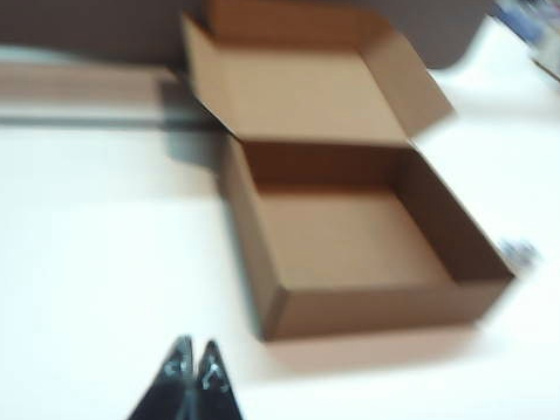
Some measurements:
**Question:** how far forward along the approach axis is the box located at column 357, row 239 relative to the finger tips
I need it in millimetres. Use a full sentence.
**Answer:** Looking down the gripper's axis, the fingertips are behind the box located at column 357, row 239 by 345 mm.

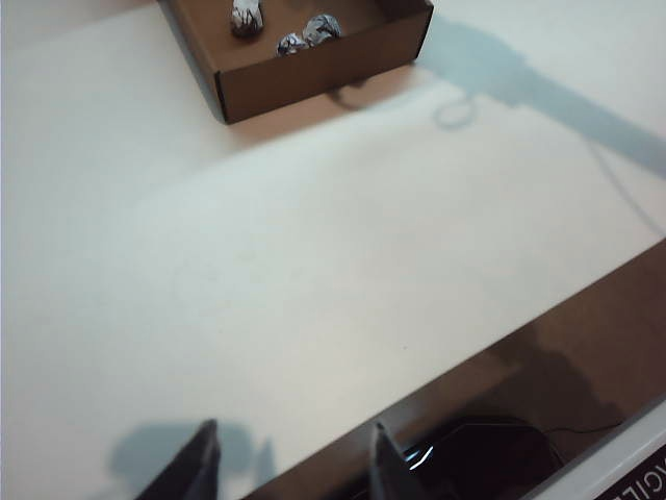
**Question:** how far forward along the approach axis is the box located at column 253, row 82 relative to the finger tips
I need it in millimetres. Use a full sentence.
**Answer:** Looking down the gripper's axis, the fingertips are behind the box located at column 253, row 82 by 349 mm.

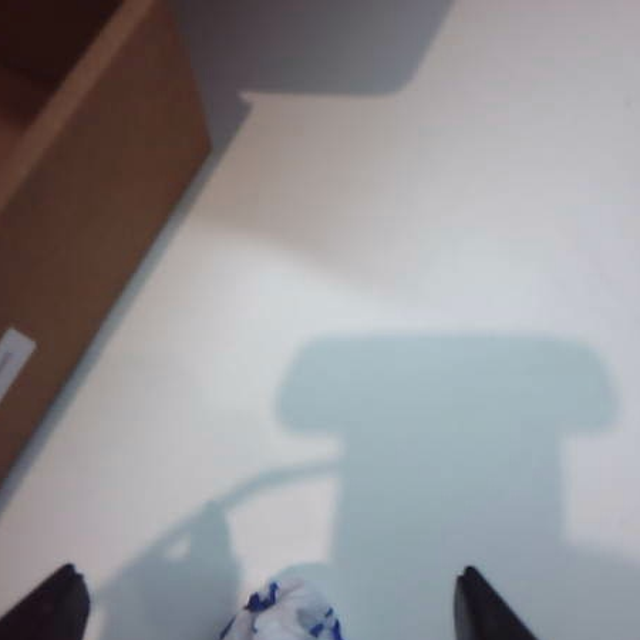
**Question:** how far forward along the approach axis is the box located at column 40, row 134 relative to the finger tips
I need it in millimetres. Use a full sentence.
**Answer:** Looking down the gripper's axis, the fingertips are behind the box located at column 40, row 134 by 64 mm.

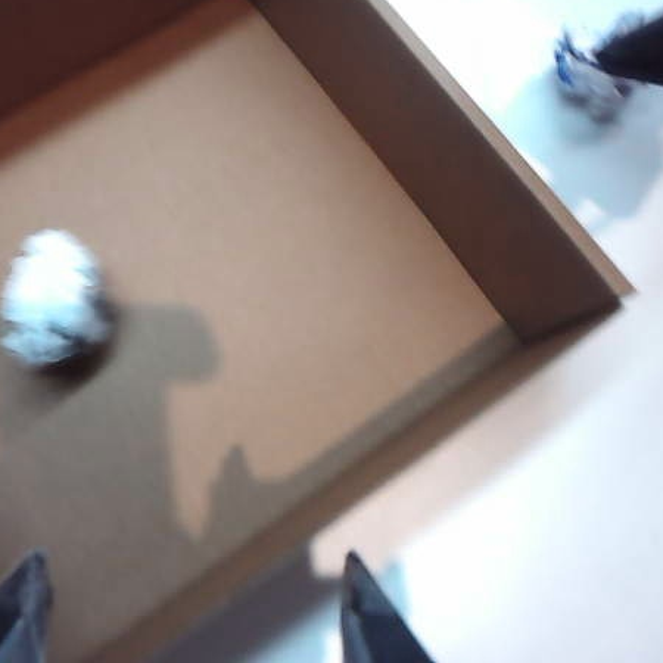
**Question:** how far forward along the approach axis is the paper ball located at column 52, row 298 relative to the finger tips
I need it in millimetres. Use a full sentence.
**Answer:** Looking down the gripper's axis, the fingertips are behind the paper ball located at column 52, row 298 by 124 mm.

